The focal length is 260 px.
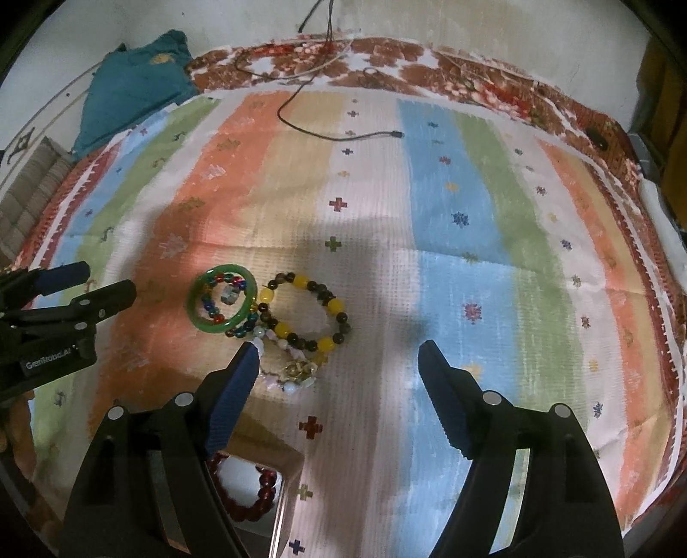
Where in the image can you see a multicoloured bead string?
(219, 301)

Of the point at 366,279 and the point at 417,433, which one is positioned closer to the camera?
the point at 417,433

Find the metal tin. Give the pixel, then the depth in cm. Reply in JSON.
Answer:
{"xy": [283, 485], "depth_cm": 11.0}

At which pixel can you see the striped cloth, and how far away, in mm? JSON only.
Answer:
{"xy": [472, 180], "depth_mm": 318}

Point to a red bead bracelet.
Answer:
(253, 489)

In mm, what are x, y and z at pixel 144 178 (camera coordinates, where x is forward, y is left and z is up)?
(320, 328, 169)

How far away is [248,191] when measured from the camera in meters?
0.299

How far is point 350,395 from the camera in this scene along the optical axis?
0.195 m

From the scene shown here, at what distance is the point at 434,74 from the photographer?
0.496 m

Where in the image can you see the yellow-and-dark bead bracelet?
(309, 313)

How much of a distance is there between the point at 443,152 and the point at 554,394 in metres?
0.357

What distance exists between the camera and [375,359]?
0.687 feet

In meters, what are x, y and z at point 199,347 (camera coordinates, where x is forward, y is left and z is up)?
(0.210, 0.130, -0.060)

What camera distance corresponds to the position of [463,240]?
0.265 meters

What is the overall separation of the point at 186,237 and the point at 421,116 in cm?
43.4

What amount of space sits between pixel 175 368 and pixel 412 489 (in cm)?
22.7

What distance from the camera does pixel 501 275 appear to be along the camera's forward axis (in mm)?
245

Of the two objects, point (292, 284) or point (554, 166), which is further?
point (554, 166)

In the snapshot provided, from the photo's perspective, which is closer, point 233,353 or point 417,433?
point 417,433

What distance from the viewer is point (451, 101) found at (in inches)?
17.87

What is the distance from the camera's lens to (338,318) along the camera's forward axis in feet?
0.728

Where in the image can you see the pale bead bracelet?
(292, 369)

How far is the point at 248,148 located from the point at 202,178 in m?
0.084
